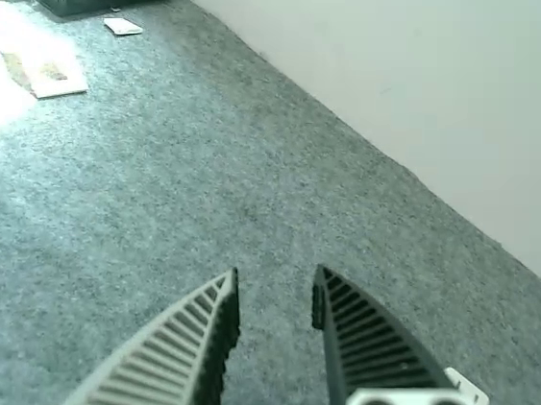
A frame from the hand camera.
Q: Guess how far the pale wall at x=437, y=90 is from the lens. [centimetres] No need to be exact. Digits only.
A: 39
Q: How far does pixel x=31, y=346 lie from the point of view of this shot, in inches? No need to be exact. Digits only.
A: 8
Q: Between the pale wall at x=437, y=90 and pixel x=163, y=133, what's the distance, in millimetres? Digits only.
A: 243
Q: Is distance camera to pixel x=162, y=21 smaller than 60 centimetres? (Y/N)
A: Y
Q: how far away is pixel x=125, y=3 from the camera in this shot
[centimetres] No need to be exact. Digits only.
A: 42
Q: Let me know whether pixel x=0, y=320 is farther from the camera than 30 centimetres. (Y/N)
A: N
